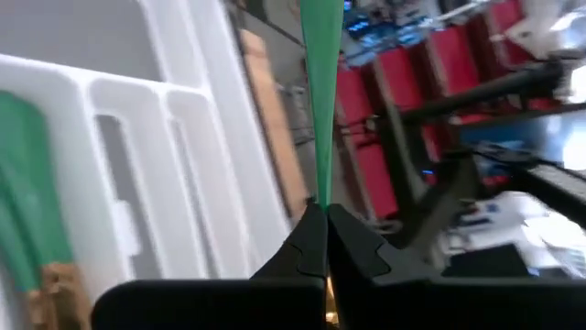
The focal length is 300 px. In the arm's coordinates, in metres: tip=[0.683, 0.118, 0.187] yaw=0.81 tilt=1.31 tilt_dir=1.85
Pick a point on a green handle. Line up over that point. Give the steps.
Green handle: pixel (320, 179)
Where the gripper would land: (69, 279)
Error right in the image ≈ -0.017 m (measured in the arm's xy plane; from this camera angle, the point appears right of the landing spot)
Error up in the image ≈ 0.006 m
Image right, in the arm's axes = (cos(yaw), sin(yaw)) = (cos(0.81), sin(0.81)) = (0.689, 0.724)
Image up, in the arm's axes = (-sin(yaw), cos(yaw)) = (-0.724, 0.689)
Move = error right × image right + error up × image up = -0.017 × (0.689, 0.724) + 0.006 × (-0.724, 0.689) = (-0.016, -0.008) m
New position = tip + move = (0.683, 0.118) + (-0.016, -0.008) = (0.667, 0.110) m
Distance to move = √((-0.016)² + (-0.008)²) = 0.018 m
Lined up to begin with (within 0.02 m)? 0.018 < 0.02, so yes
